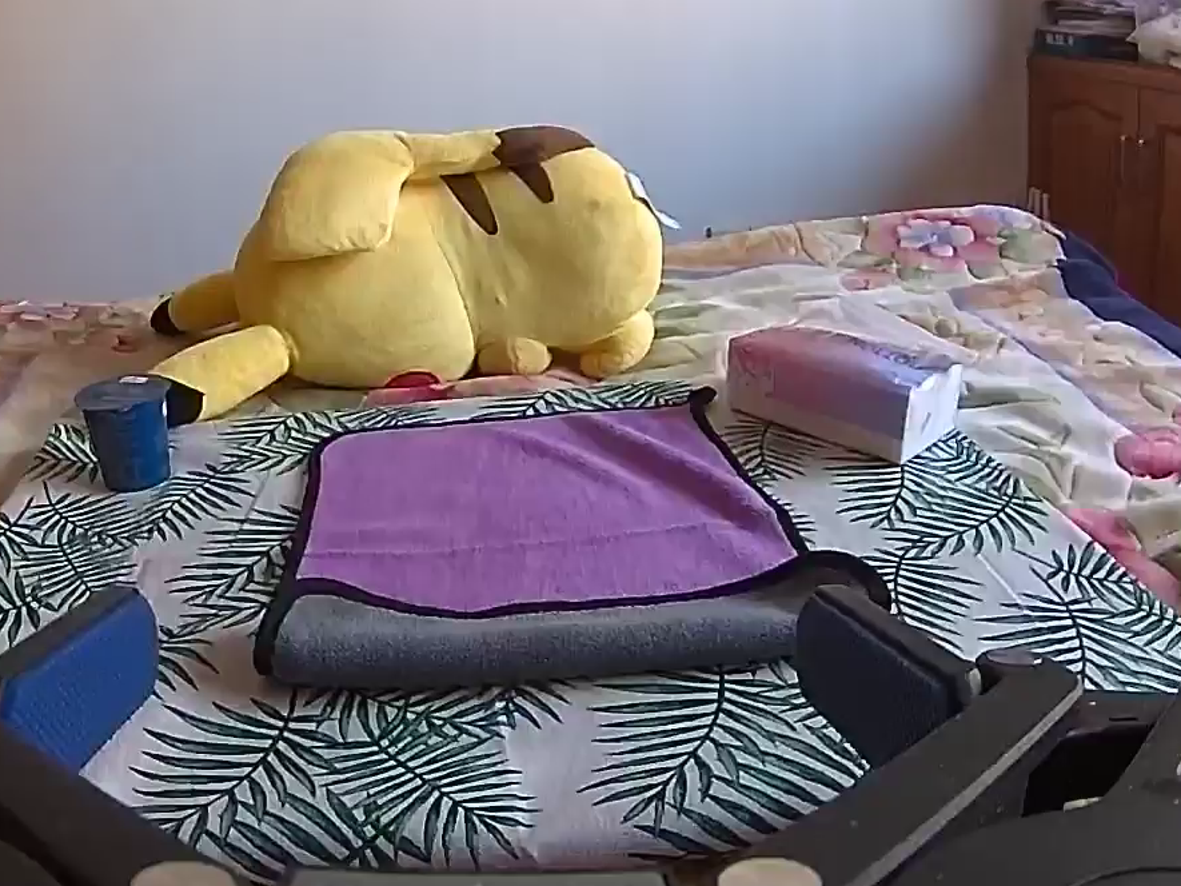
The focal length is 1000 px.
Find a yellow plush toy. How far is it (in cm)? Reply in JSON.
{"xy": [447, 267], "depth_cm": 87.0}
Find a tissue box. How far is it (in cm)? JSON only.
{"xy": [842, 391], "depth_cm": 65.5}
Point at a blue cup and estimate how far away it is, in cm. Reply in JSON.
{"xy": [128, 428], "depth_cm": 64.4}
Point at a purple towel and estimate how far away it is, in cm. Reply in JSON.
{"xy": [542, 501], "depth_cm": 61.3}
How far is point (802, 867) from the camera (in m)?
0.061
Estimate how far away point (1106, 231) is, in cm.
167.0
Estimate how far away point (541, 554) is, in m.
0.553
